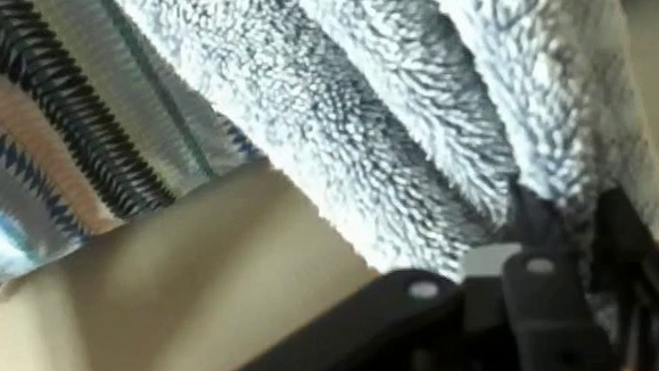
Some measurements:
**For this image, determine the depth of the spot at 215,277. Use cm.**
approximately 135.3 cm

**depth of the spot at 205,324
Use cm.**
approximately 133.5 cm

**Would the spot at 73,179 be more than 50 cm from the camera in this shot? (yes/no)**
yes

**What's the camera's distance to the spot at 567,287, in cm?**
approximately 12.0 cm

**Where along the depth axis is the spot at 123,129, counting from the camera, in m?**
approximately 1.208 m

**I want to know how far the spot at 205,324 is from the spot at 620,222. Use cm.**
approximately 123.4 cm

